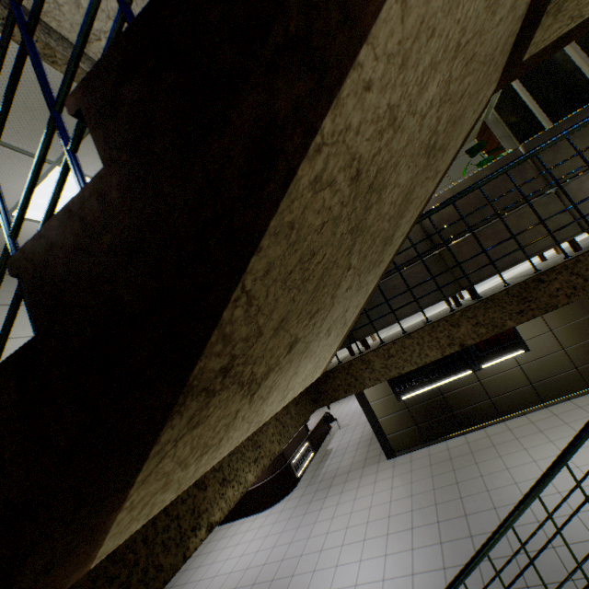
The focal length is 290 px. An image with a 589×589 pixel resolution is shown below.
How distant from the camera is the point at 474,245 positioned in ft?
9.40

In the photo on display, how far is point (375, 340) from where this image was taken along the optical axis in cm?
392

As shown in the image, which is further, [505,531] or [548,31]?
[505,531]

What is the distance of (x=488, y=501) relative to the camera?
528cm

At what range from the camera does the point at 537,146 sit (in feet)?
8.59

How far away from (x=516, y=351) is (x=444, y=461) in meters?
3.30

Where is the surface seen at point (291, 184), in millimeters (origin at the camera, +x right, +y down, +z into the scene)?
(-7, -235, 630)

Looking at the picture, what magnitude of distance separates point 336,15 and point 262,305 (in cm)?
63

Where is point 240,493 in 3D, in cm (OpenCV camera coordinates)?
(-31, 115, 170)

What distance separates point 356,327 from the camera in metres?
3.26

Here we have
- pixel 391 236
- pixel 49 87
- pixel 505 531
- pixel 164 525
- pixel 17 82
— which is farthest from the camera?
pixel 505 531

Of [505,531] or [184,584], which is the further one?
[184,584]

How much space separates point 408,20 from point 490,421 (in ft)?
30.7

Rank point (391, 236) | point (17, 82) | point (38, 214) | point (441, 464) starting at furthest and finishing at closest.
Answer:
point (441, 464) → point (38, 214) → point (391, 236) → point (17, 82)

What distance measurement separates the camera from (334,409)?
17562 millimetres

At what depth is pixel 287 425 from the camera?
8.08ft

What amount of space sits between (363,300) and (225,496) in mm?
1803

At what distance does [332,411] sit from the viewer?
56.9 feet

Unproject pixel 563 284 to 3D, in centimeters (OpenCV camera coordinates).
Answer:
(214, -8, 234)

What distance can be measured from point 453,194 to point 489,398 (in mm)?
6938

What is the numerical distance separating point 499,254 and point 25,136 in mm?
4686

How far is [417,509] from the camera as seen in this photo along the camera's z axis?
5.95 m

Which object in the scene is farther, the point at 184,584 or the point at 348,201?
the point at 184,584
